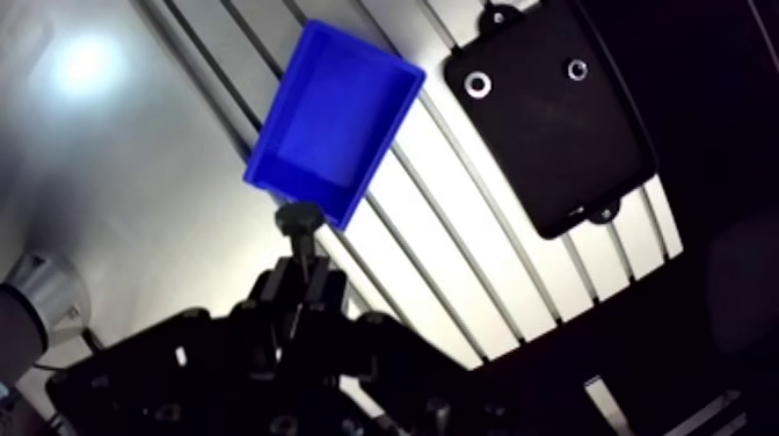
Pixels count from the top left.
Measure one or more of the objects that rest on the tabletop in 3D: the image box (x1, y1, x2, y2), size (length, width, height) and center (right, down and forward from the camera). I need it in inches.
blue plastic bin: [243, 21, 425, 230], [6.3, 4.1, 2.5], [-2.0, -3.1, 15.2] in

